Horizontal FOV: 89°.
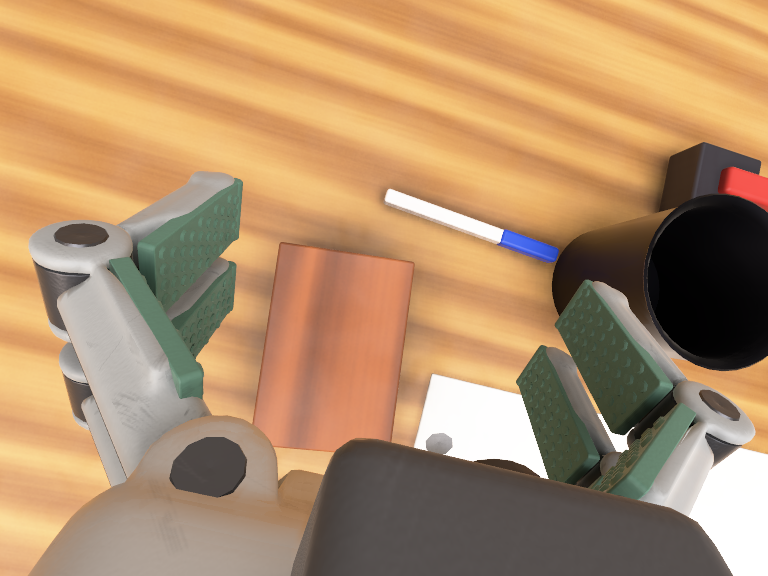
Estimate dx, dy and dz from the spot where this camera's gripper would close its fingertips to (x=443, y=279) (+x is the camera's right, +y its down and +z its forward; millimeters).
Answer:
(43, -9, 176)

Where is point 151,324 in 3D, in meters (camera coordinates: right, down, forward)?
(-0.038, 0.006, 0.063)

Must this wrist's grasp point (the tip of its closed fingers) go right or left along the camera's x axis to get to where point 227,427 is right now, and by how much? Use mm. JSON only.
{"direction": "left", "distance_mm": 26}

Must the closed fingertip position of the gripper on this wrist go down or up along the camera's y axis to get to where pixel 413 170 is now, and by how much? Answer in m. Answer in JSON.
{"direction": "up", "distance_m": 0.096}

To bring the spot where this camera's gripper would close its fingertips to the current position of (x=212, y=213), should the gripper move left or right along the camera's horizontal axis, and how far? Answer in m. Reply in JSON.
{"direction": "left", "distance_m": 0.050}

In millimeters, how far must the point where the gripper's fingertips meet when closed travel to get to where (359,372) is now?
130

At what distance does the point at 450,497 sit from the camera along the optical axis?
2.7 cm

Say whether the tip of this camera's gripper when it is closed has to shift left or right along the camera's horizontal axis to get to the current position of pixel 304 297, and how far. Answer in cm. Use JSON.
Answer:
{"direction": "left", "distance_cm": 5.6}

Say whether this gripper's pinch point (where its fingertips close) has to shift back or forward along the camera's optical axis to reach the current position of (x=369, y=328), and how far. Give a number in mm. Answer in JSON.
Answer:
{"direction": "forward", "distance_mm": 118}

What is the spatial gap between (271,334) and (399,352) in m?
0.083

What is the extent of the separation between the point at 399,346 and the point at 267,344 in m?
0.085

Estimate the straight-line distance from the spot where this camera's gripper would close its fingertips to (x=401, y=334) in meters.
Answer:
0.124

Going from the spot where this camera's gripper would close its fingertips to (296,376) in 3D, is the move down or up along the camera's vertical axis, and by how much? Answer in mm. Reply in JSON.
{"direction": "down", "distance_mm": 54}

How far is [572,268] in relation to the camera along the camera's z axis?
0.980 feet

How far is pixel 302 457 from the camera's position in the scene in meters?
0.293

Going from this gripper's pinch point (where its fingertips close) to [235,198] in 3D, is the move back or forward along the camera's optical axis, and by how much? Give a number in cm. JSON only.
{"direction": "back", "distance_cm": 2.2}

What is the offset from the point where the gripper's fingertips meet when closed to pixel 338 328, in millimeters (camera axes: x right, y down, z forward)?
(-35, 24, 116)

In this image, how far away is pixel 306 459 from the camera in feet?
0.963

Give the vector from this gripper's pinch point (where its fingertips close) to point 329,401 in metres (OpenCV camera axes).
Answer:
(-0.040, 0.071, 0.113)

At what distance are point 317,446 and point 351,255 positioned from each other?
12.4 centimetres
